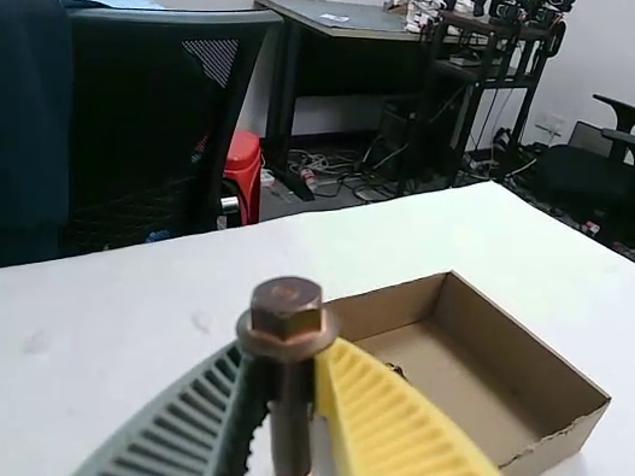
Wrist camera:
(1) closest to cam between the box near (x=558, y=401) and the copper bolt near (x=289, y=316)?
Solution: the copper bolt
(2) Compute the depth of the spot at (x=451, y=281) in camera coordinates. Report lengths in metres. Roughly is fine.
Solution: 0.44 meters
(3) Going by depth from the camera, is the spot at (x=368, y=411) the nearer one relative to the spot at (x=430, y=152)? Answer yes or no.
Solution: yes
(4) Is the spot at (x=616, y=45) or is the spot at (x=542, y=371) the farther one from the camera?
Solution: the spot at (x=616, y=45)
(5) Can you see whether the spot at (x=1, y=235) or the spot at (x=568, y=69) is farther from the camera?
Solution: the spot at (x=568, y=69)
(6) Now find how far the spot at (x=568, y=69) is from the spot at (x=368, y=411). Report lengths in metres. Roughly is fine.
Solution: 2.71 meters
